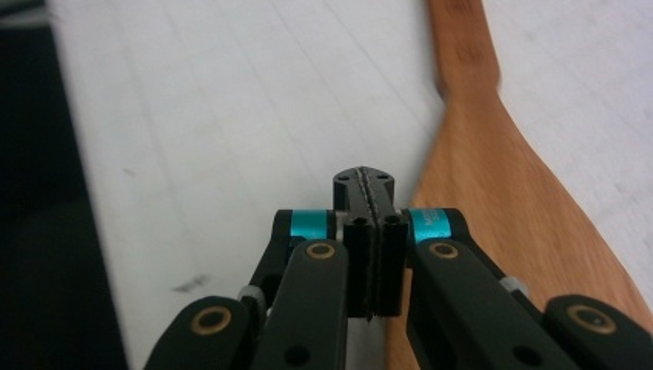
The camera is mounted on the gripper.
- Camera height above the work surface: 11.0 cm
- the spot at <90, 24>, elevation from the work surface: 0.0 cm
